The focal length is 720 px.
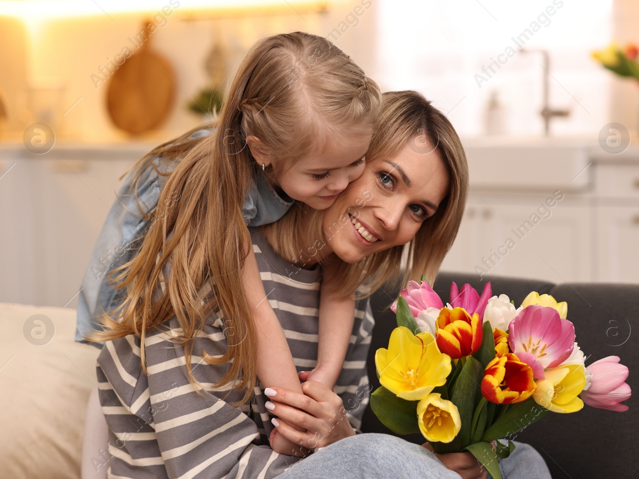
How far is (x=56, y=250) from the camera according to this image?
3930mm

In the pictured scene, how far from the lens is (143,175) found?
1.37 m

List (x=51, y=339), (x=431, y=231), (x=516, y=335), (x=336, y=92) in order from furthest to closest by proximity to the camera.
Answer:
1. (x=51, y=339)
2. (x=431, y=231)
3. (x=336, y=92)
4. (x=516, y=335)

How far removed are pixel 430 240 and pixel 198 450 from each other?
0.55m

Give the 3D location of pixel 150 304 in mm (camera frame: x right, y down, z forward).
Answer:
(-263, 102, 1118)

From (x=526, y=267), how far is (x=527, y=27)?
1.21 metres

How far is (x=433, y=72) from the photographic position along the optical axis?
3.52 metres

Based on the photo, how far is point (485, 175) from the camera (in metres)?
2.86

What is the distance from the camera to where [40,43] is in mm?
4486

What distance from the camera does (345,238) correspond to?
1208 millimetres

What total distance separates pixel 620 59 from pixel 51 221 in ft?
9.58

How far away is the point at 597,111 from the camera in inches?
130

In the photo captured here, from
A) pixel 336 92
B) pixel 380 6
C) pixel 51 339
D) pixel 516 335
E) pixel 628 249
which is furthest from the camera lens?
pixel 380 6

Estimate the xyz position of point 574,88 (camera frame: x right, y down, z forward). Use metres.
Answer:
(1.19, -0.71, 3.34)

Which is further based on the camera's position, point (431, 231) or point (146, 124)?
point (146, 124)

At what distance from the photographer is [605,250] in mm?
2724

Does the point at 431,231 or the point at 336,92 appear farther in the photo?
the point at 431,231

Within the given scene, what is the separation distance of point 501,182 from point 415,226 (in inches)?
67.3

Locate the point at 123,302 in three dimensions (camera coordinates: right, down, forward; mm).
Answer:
(-319, 103, 1171)

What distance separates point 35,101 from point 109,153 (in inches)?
35.2

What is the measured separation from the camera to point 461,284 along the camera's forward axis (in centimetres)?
157

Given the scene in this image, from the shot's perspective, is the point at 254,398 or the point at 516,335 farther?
the point at 254,398

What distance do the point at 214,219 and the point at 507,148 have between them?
1.94m
